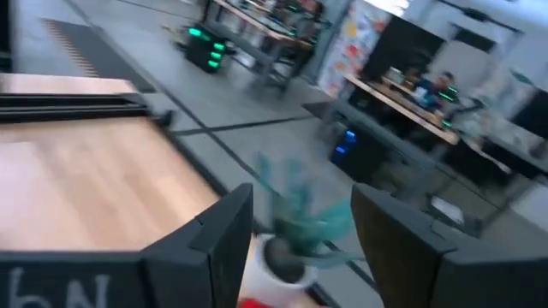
* **up/down move to align with the white pot at [276, 293] (tool frame):** 0.289 m down
* **forward gap from the gripper tips along the tool axis to the white pot at [276, 293]:** 0.216 m
* **sideways offset of the white pot at [276, 293] from fingertips:** 0.006 m left
